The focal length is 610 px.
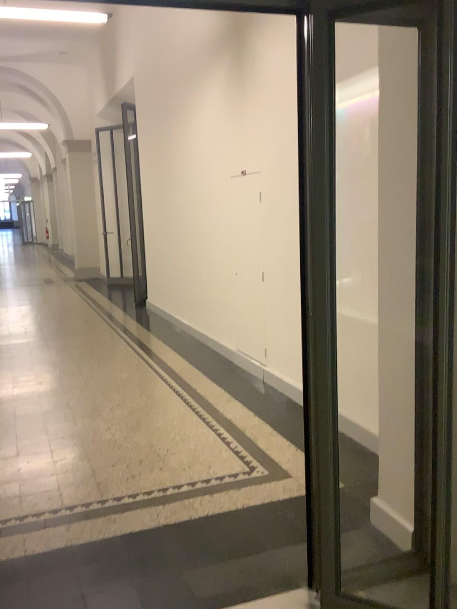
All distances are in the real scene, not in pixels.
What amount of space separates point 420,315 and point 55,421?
10.4ft

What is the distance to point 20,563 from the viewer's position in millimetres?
2602

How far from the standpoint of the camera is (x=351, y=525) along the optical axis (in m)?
2.77

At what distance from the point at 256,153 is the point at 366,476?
2778 millimetres

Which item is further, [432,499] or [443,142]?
[432,499]

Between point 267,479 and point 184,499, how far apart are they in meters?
0.49

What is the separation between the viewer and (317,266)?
6.69 ft

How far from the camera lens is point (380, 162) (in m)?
1.91

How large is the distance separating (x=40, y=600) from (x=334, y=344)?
4.89 ft

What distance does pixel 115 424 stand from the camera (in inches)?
168

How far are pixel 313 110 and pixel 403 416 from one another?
1.02m

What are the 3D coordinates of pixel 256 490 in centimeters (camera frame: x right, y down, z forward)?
(15, 97, 321)

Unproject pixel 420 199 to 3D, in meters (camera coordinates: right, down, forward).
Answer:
(0.58, -0.32, 1.85)

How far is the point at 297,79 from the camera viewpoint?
2.00 meters

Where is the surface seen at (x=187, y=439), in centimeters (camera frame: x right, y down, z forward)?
(-27, 87, 396)

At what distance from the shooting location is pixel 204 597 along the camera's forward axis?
2328 millimetres

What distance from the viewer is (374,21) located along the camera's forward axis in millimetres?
2024

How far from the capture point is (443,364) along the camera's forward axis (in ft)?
6.25

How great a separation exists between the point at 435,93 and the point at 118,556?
7.18 feet
